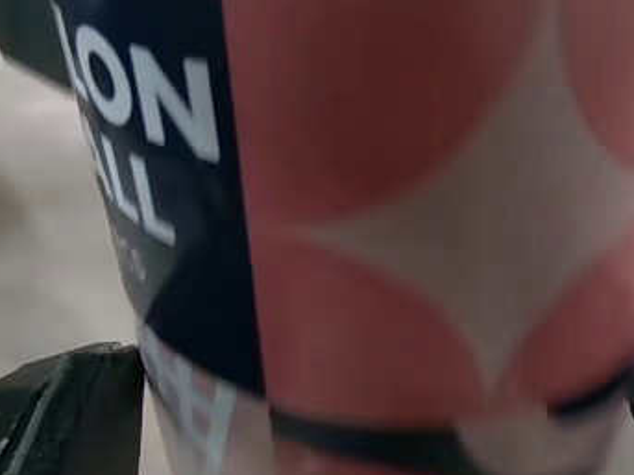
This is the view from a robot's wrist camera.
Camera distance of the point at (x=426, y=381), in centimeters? Estimated at 6.3 cm.
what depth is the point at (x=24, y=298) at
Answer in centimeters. Around 17.2 cm.
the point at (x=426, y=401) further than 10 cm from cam no
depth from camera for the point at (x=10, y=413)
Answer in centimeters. Maybe 6.7 cm.
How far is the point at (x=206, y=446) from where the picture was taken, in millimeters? Its depth is about 77 mm.
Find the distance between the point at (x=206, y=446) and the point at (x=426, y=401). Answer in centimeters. Around 2.7 cm.
